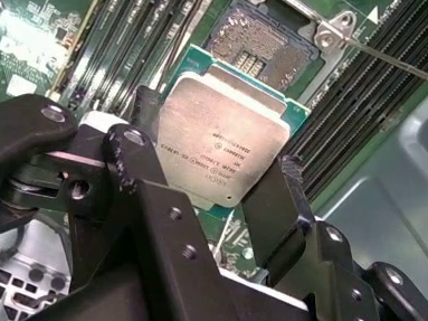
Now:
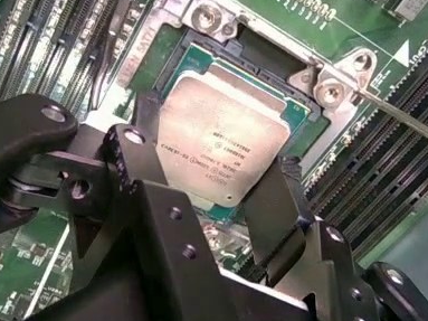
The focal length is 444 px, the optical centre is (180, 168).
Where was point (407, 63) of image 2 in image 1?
[376, 21]
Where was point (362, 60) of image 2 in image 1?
[347, 19]
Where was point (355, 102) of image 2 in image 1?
[342, 47]
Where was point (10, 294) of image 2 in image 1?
hidden
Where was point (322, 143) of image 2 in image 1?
[319, 78]
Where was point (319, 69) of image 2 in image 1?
[318, 24]
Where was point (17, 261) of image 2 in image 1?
hidden
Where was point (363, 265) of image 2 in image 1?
[347, 171]
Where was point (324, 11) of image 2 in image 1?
out of view
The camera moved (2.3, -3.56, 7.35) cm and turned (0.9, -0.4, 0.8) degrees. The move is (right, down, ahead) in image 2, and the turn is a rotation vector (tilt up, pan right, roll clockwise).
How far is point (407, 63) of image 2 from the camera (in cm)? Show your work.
Same point in image 1: (376, 21)
Lens distortion: small
Corrected for the turn = (376, 21) rotated by (-0.9, 0.4, -0.8) degrees = (377, 26)
Shift in y = 26 − 63 = -37 px
Pixels from centre = 26 − 168 = -142 px
Depth = (focal length × move down − pixels from centre × move ahead) ÷ shift = (444 × (-3.56) − (-142) × 7.35) ÷ (-37) = (-1580.64 − (-1043.7)) ÷ (-37) = -536.94 ÷ (-37) = 14.5 cm
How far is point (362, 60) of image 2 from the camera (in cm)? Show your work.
Same point in image 1: (347, 19)
Lens distortion: small
Corrected for the turn = (347, 19) rotated by (-0.9, 0.4, -0.8) degrees = (348, 24)
Shift in y = 24 − 60 = -36 px
Pixels from centre = 24 − 168 = -144 px
Depth = (focal length × move down − pixels from centre × move ahead) ÷ shift = (444 × (-3.56) − (-144) × 7.35) ÷ (-36) = (-1580.64 − (-1058.4)) ÷ (-36) = -522.24 ÷ (-36) = 14.5 cm
